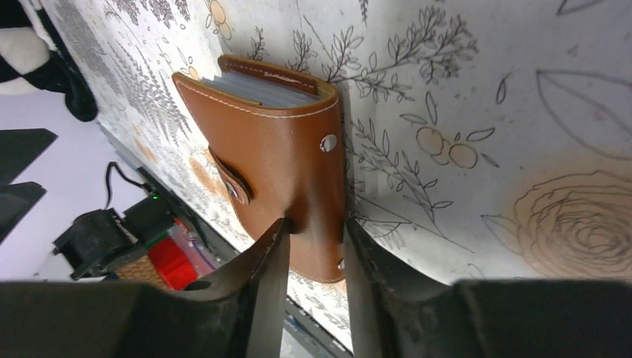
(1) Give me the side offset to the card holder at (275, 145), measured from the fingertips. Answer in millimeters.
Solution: left 15
